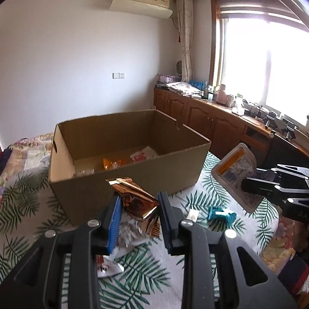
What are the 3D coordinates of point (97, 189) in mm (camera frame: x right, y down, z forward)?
(-83, 51, 199)

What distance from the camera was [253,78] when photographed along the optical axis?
127.8cm

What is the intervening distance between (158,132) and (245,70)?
1.724 metres

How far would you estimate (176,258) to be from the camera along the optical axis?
0.201 m

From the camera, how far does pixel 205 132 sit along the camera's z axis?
1564 millimetres

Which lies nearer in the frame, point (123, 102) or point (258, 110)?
point (258, 110)

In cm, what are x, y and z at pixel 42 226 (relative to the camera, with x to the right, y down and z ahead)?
(-22.0, 14.5, 19.9)

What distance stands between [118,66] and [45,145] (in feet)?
4.830

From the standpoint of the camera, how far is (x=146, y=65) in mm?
1918

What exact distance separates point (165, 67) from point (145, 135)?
2.120 meters

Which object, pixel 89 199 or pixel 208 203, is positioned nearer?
pixel 89 199

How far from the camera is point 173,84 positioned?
182.5 cm

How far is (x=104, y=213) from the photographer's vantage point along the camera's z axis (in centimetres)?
8.8

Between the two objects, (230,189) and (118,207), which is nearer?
(118,207)

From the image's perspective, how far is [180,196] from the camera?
0.325 m

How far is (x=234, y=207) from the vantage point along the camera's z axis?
30.3 cm

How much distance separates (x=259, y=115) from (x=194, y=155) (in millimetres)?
1452

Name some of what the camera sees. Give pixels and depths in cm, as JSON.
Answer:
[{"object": "white-and-pink packet", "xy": [144, 153], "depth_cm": 44.4}, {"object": "leaf-print bedspread", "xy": [24, 202], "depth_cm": 23.0}, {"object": "orange packet", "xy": [113, 162], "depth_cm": 37.6}, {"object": "teal wrapper", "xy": [221, 214], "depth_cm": 26.5}, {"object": "crinkled copper foil snack packet", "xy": [135, 202], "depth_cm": 11.0}, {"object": "cardboard box", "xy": [129, 166], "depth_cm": 20.6}]
